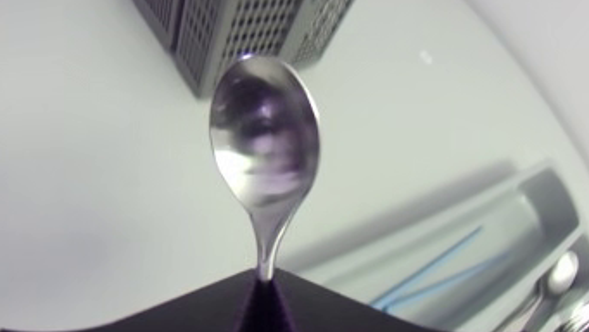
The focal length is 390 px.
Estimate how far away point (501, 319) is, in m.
0.305
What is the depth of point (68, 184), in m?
0.255
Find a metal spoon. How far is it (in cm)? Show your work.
Pixel: (263, 121)
Edge pixels: (225, 179), (319, 148)
Apparent span = √((319 - 225)² + (179 - 148)²) = 99 px
Actual span ≈ 2.7 cm
Depth = focal length × actual span / apparent span = 390 × 2.7 / 99 = 10.6 cm
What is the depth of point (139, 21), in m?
0.352
